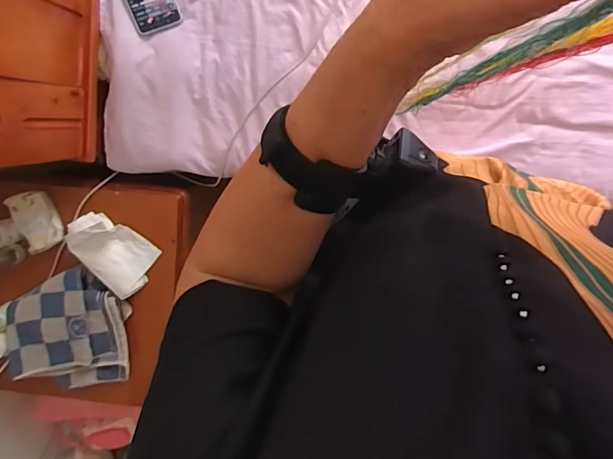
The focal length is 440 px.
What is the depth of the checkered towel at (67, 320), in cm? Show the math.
Edge pixels: (5, 328), (126, 328)
Real span: about 22.1 cm
Span in pixels = 126 - 5 = 121 px
Depth = focal length * real span / span in pixels = 440 * 22.1 / 121 = 80.4 cm
